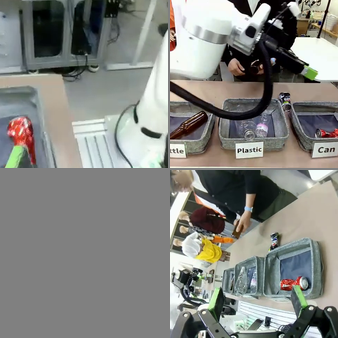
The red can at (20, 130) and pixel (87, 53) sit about 140 cm from each other.
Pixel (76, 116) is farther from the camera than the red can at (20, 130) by 115 cm.
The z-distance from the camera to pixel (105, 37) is 176 cm.
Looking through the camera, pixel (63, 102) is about 66 cm away.
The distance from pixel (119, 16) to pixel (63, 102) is 216 cm.
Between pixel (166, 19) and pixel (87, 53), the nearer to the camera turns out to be pixel (87, 53).
